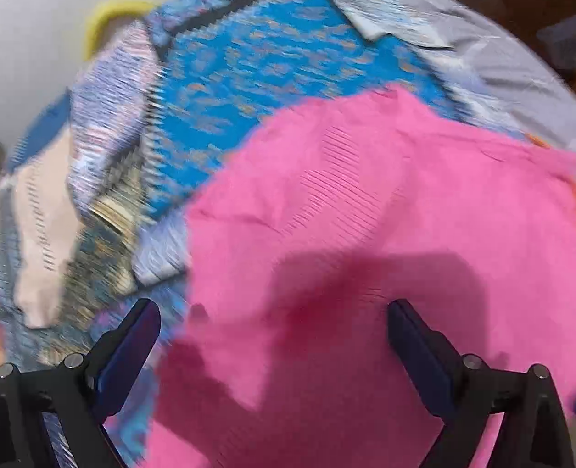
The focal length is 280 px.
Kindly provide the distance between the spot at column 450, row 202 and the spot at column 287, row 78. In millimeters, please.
169 mm
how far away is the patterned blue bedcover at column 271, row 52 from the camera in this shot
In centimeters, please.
24.5 cm
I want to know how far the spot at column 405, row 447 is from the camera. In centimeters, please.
8.7 cm
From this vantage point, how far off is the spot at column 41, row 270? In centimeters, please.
27.9 cm
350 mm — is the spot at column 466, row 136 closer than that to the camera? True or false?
true
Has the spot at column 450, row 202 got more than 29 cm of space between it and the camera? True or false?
false
